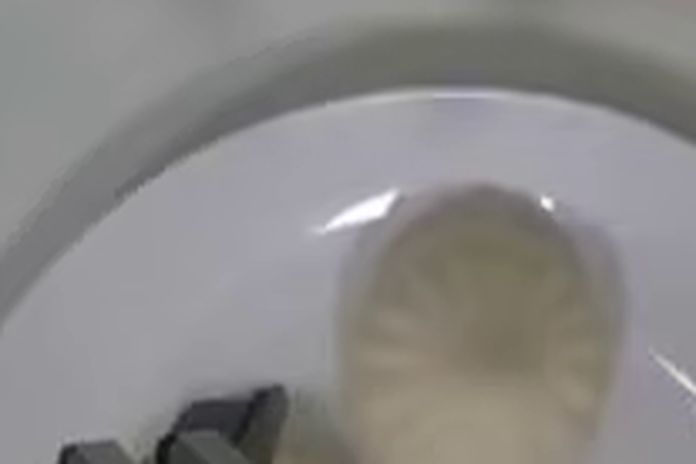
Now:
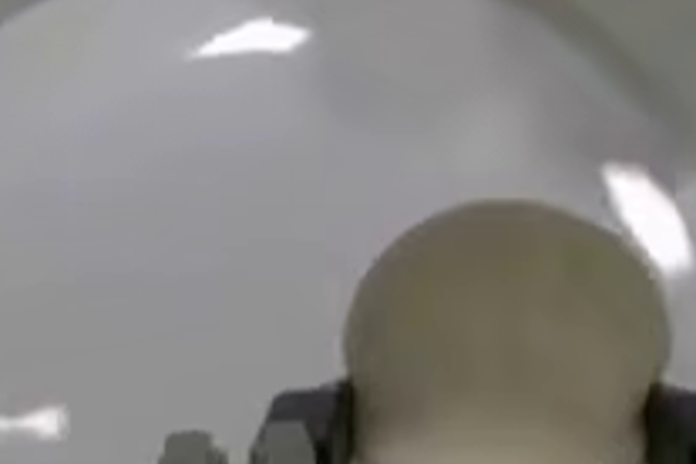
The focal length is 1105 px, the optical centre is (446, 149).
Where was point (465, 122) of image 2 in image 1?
[616, 256]
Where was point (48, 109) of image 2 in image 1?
[182, 287]
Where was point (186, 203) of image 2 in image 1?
[330, 369]
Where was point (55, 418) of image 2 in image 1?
out of view
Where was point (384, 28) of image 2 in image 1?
[522, 166]
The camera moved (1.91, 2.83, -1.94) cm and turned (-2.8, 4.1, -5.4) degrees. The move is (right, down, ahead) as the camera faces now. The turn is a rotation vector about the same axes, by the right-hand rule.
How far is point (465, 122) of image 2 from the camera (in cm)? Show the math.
Match in image 1: (616, 256)
Lens distortion: small
With the camera's turn undone = (616, 256) rotated by (2.8, -4.1, 5.4) degrees = (527, 213)
Disparity in y = 213 − 122 = 91 px
Pixels from centre = 213 − 149 = 64 px
Depth = (focal length × move down − pixels from centre × move ahead) ÷ disparity = (1105 × 2.83 − 64 × (-1.94)) ÷ 91 = (3127.15 − (-124.16)) ÷ 91 = 3251.31 ÷ 91 = 35.7 cm
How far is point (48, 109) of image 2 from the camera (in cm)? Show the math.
Match in image 1: (182, 287)
Lens distortion: small
With the camera's turn undone = (182, 287) rotated by (2.8, -4.1, 5.4) degrees = (89, 205)
Disparity in y = 205 − 109 = 96 px
Pixels from centre = 205 − 149 = 56 px
Depth = (focal length × move down − pixels from centre × move ahead) ÷ disparity = (1105 × 2.83 − 56 × (-1.94)) ÷ 96 = (3127.15 − (-108.64)) ÷ 96 = 3235.79 ÷ 96 = 33.7 cm
